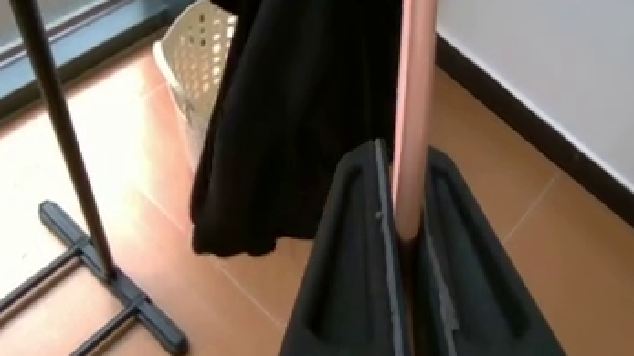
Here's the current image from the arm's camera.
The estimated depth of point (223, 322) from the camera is 116 centimetres.
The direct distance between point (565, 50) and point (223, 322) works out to 95 centimetres.
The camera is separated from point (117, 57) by 144 centimetres.
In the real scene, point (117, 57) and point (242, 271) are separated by 61 centimetres, point to point.
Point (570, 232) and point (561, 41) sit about 46 centimetres from each other.
